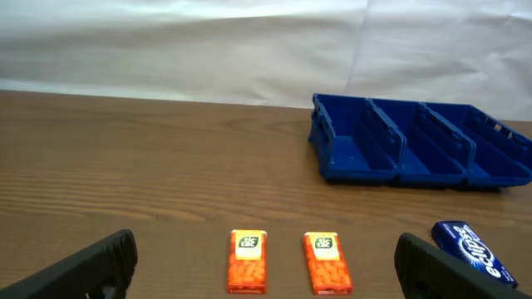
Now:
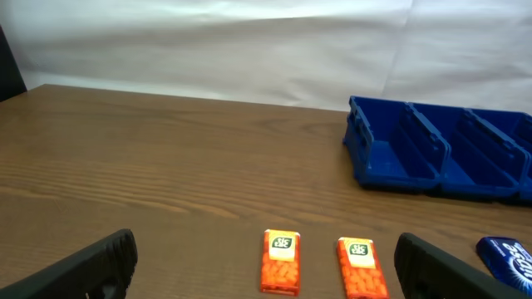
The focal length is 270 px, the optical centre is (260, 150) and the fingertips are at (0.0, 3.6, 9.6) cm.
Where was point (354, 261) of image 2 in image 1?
[319, 254]
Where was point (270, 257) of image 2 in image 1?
[237, 257]
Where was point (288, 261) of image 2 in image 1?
[255, 259]
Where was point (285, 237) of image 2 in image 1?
[251, 237]
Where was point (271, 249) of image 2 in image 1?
[237, 249]
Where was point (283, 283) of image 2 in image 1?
[250, 282]
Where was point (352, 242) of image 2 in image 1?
[317, 236]
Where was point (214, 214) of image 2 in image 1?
[179, 218]
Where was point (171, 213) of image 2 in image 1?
[134, 220]
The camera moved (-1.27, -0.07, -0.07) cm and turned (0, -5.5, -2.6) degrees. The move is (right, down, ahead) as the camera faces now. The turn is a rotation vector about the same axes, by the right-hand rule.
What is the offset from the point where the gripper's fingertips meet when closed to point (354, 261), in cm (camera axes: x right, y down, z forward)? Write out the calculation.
Match in image 1: (319, 254)
Lens distortion: small
Corrected for the turn = (319, 254) rotated by (0, 5.5, 2.6) degrees = (342, 260)
Shift in x = 342 - 354 = -12 px
Pixels from centre = 342 - 260 = 82 px
Depth = (focal length * move right - pixels from centre * move ahead) / shift = (270 * (-1.27) - 82 * (-0.07)) / (-12) = (-342.9 - (-5.74)) / (-12) = -337.16 / (-12) = 28.1 cm
Right of the camera = (x - centre x) * depth / focal length = (354 - 260) * 28.1 / 270 = 9.8 cm
Down from the camera = (y - centre y) * depth / focal length = (261 - 150) * 28.1 / 270 = 11.6 cm
From the fingertips = (right, down, depth) - fingertips = (9.8, 11.6, 28.1) - (0.0, 3.6, 9.6) = (9.8, 8.0, 18.5) cm
Between the fingers? no
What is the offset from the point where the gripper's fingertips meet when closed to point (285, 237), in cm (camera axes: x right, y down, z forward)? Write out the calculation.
Match in image 1: (251, 237)
Lens distortion: small
Corrected for the turn = (251, 237) rotated by (0, 5.5, 2.6) degrees = (273, 237)
Shift in x = 273 - 285 = -12 px
Pixels from centre = 273 - 260 = 13 px
Depth = (focal length * move right - pixels from centre * move ahead) / shift = (270 * (-1.27) - 13 * (-0.07)) / (-12) = (-342.9 - (-0.91)) / (-12) = -341.99 / (-12) = 28.5 cm
Right of the camera = (x - centre x) * depth / focal length = (285 - 260) * 28.5 / 270 = 2.6 cm
Down from the camera = (y - centre y) * depth / focal length = (237 - 150) * 28.5 / 270 = 9.2 cm
From the fingertips = (right, down, depth) - fingertips = (2.6, 9.2, 28.5) - (0.0, 3.6, 9.6) = (2.6, 5.6, 18.9) cm
Between the fingers? no
